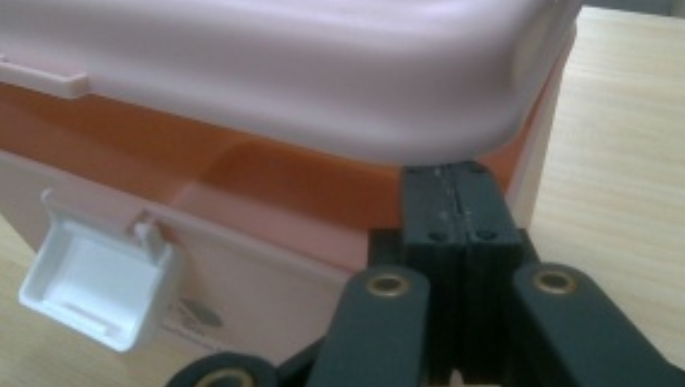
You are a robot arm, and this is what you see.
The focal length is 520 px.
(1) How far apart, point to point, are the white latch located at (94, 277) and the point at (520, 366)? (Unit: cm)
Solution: 13.8 cm
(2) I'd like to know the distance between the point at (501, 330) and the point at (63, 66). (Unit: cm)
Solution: 10.5 cm
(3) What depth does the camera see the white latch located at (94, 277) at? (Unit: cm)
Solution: 16.7 cm
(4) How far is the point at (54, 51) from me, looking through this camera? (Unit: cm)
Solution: 11.7 cm
